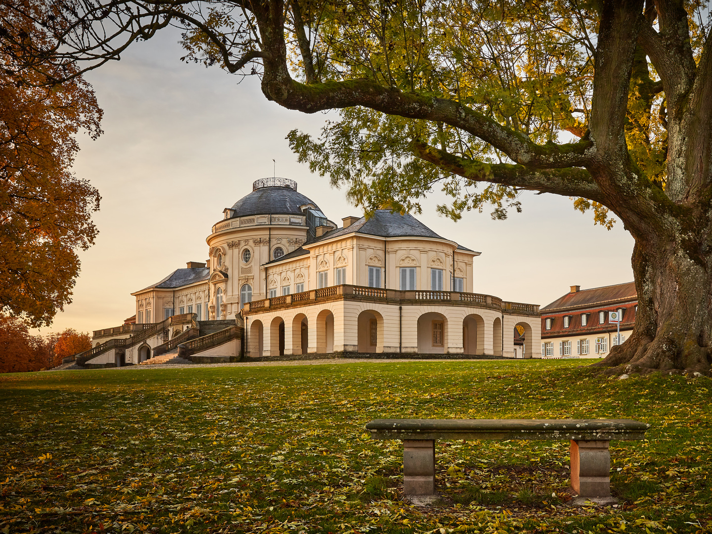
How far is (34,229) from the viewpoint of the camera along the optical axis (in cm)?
1861

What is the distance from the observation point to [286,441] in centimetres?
933

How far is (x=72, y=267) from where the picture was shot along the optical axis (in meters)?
19.4

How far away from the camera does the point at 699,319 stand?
1301 cm

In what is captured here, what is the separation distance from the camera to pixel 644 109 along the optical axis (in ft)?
52.1

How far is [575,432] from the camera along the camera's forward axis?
6281 millimetres

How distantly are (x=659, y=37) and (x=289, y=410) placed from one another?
11195 millimetres

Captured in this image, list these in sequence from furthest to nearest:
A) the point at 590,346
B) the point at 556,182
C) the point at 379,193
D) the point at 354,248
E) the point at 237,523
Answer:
the point at 590,346, the point at 354,248, the point at 379,193, the point at 556,182, the point at 237,523

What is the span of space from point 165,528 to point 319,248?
4569 cm

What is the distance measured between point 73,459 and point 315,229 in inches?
1979

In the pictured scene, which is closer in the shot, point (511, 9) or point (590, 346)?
point (511, 9)

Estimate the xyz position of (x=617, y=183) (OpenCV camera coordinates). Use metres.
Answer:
(5.08, -1.62, 12.36)

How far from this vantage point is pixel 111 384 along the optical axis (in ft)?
67.9

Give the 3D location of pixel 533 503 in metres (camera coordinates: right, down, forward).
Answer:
(1.75, 2.33, 6.30)

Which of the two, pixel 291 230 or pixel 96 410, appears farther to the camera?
pixel 291 230

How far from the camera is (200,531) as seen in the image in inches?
217

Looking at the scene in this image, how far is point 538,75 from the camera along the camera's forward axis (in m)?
14.7

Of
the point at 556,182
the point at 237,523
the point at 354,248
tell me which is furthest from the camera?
the point at 354,248

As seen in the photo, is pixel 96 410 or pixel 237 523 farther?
pixel 96 410

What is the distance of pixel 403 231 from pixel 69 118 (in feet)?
105

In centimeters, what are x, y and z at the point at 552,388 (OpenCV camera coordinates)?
(415, 256, 1344)

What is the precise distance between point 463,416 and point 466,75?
7.84 meters

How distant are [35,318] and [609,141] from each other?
16.3 meters
